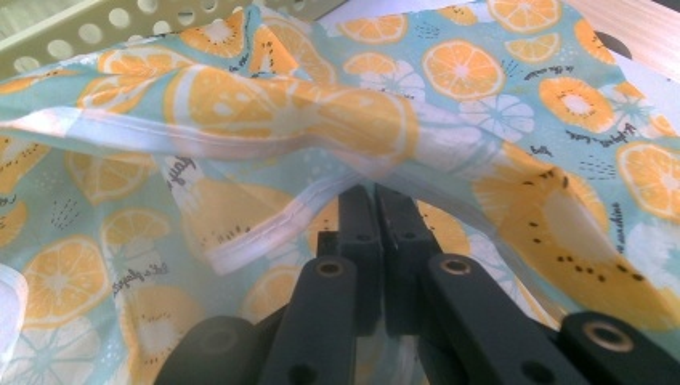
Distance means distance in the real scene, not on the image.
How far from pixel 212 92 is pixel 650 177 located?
0.710ft

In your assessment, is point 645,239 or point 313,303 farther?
point 645,239

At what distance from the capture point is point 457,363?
0.203ft

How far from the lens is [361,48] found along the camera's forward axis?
219 millimetres

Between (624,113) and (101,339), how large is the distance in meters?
0.305

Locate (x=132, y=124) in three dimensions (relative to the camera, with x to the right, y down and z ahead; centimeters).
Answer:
(-6.3, -2.1, 10.5)

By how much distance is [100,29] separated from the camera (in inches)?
6.18

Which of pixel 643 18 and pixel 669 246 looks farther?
pixel 643 18

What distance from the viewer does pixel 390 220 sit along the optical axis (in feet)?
0.286

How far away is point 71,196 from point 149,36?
0.091 metres

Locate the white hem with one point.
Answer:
(300,209)

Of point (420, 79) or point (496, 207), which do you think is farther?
point (420, 79)

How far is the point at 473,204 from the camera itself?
0.098 meters

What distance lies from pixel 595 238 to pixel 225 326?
0.089 meters

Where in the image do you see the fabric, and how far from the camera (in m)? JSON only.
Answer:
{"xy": [265, 121], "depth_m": 0.098}

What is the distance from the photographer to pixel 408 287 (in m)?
0.079

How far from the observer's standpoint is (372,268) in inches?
3.18

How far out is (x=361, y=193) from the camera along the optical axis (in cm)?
10.6

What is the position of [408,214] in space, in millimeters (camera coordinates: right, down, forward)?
(18, 5, 90)
